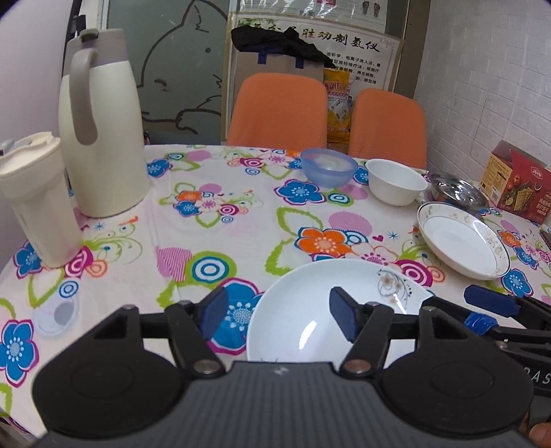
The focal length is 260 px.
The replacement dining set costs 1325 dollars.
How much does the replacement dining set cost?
The replacement dining set costs 1325 dollars.

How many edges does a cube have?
A cube has 12 edges.

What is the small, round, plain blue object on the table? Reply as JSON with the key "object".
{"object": "bowl"}

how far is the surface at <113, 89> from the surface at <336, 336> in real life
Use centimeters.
In the real scene, the surface at <336, 336> and the surface at <113, 89> are separated by 36.2 centimetres, point to point.

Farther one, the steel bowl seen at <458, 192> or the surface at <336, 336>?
As for the steel bowl seen at <458, 192> and the surface at <336, 336>, the farther away is the steel bowl seen at <458, 192>.

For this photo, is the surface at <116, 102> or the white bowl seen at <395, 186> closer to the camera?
Of the surface at <116, 102> and the white bowl seen at <395, 186>, the one in front from the camera's view is the surface at <116, 102>.

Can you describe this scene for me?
A table covered with a bright floral cloth holds several bowls, white dishes and a couple of cream containers. Orange chairs stand behind it, in front of a board and a pale brick wall. A black gripper reaches in from the bottom of the view.

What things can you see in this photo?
There are bowls, white dishes, a tall cream jug, a smaller cream container, a flowered tablecloth, orange chairs, a cardboard box and a black gripper.

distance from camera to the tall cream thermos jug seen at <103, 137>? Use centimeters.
The camera depth at the tall cream thermos jug seen at <103, 137> is 24.0 centimetres.

